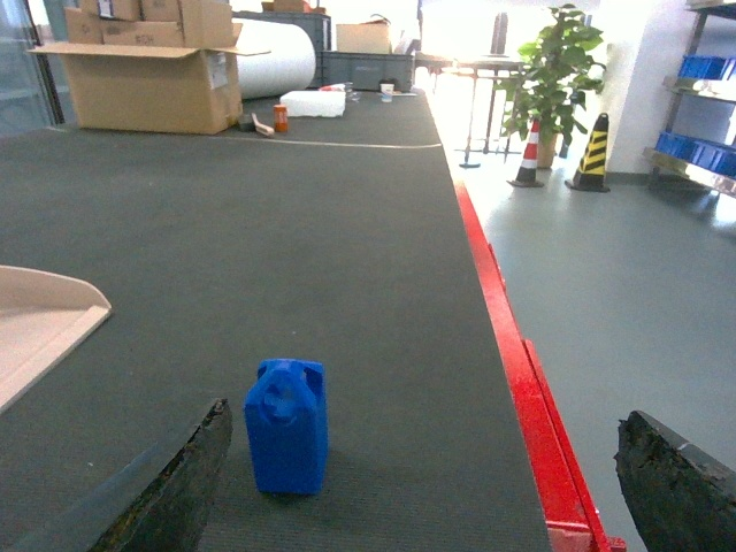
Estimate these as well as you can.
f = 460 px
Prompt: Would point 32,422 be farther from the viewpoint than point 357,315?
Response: no

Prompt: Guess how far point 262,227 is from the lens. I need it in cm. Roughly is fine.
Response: It's roughly 79 cm from the lens.

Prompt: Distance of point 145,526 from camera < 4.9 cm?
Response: no

